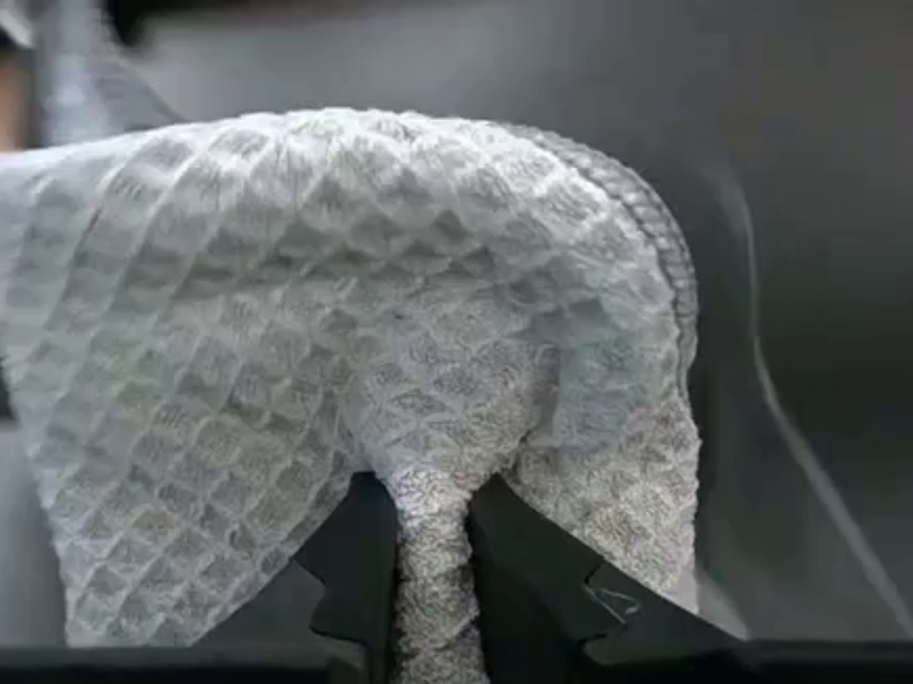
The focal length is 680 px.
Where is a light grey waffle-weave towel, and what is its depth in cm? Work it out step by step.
Pixel: (324, 294)
Edges: (29, 452), (689, 414)
Span in the image = √((689 − 29)² + (452 − 414)²) = 661 px
Actual span ≈ 10.2 cm
Depth = focal length × actual span / span in the image = 680 × 10.2 / 661 = 10.5 cm
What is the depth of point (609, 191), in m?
0.098
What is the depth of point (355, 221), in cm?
9.9
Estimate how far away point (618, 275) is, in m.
0.093
